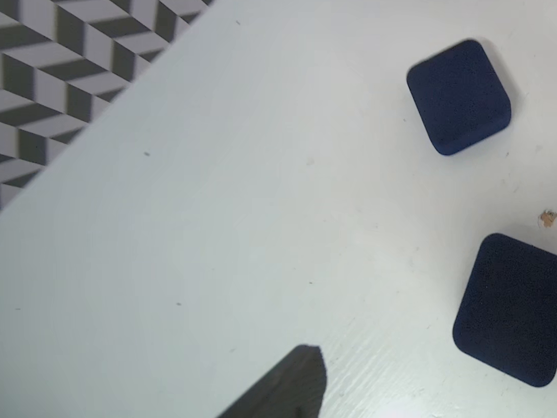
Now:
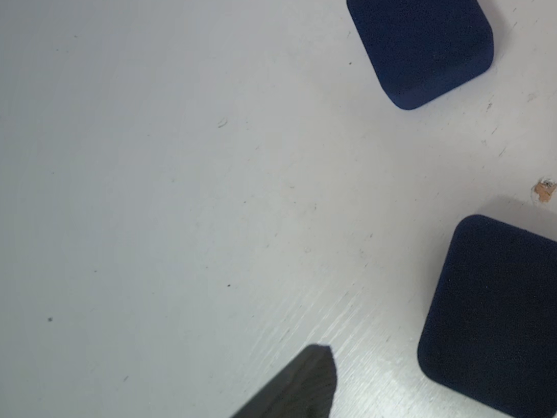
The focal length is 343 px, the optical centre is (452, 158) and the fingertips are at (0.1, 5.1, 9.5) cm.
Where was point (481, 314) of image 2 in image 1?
[499, 306]
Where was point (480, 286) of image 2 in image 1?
[498, 286]
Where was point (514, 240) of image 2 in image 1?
[524, 252]
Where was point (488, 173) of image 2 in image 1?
[506, 204]
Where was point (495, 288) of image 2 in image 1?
[510, 288]
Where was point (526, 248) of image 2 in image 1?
[533, 258]
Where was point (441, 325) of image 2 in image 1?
[470, 315]
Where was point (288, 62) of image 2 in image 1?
[359, 119]
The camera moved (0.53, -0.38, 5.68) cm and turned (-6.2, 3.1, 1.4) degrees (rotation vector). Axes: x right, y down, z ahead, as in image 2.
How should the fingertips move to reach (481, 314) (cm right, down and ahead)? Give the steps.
Match in image 1: (499, 306)
Lens distortion: small
Corrected for the turn = (499, 306) rotated by (6.2, -3.1, -1.4) degrees = (482, 262)
Shift in y = 262 - 314 = -52 px
Pixels from centre = 262 - 158 = 104 px
Depth = (focal length * move down - pixels from centre * move ahead) / shift = (343 * (-0.38) - 104 * 5.68) / (-52) = (-130.34 - 590.72) / (-52) = -721.06 / (-52) = 13.9 cm
Right of the camera: about 1.2 cm
Down from the camera: about 5.9 cm
Offset = (right, down, depth) - fingertips = (1.2, 5.9, 13.9) - (0.1, 5.1, 9.5) = (1.1, 0.8, 4.4) cm
Between the fingers? no
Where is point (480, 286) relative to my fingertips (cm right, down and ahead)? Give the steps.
Match in image 1: (498, 286)
Lens distortion: small, but non-square pixels can throw off triangulation
Depth by eye: about 13.6 cm
Right of the camera: about 1.1 cm
Down from the camera: about 4.7 cm
Offset = (right, down, depth) - fingertips = (1.1, 4.7, 13.6) - (0.1, 5.1, 9.5) = (1.0, -0.4, 4.1) cm
Between the fingers? no
